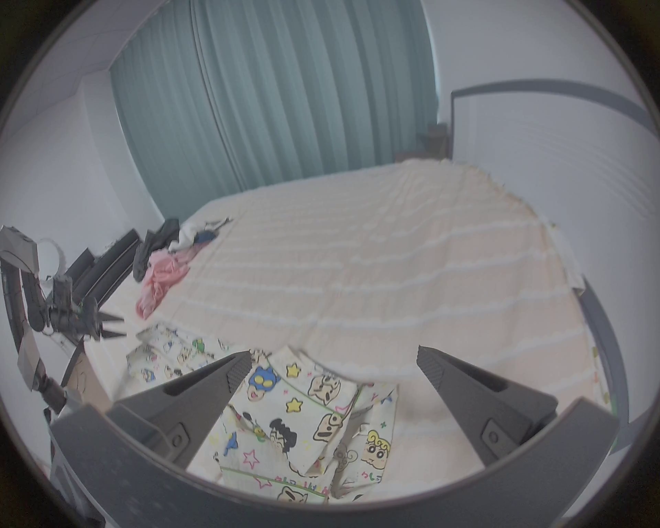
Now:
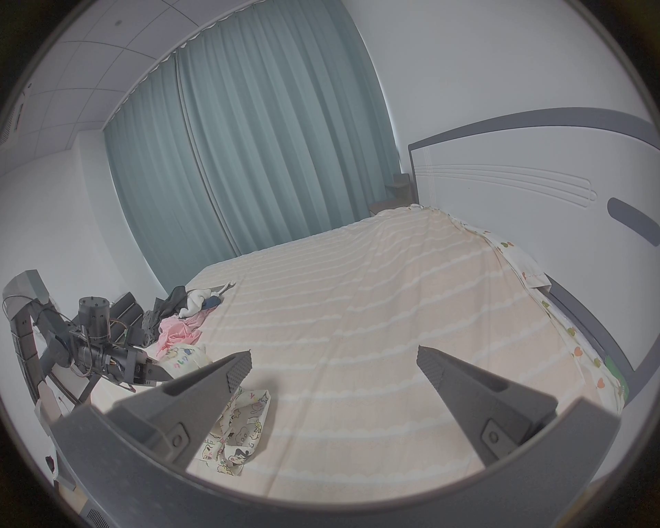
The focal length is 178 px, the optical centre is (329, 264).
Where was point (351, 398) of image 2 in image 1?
[337, 372]
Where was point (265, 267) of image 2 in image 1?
[269, 203]
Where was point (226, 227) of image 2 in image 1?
[233, 160]
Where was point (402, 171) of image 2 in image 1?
[439, 121]
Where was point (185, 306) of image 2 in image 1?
[176, 239]
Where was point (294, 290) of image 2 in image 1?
[294, 230]
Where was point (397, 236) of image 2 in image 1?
[426, 184]
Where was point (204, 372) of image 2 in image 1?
on the gripper
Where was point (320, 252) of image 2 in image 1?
[331, 192]
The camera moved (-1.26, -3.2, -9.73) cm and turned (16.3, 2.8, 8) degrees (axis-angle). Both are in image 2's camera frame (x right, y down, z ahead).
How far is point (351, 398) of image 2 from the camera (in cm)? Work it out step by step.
In image 1: (337, 372)
Lens distortion: too large to triangulate
Depth ≈ 28.7 cm
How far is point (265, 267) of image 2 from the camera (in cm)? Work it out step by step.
In image 1: (269, 203)
Lens distortion: small
Corrected for the turn = (269, 203) rotated by (-16.3, -2.8, -8) degrees = (258, 264)
Shift in x = 258 − 265 = -7 px, too small to triangulate
Depth ≈ 104.8 cm
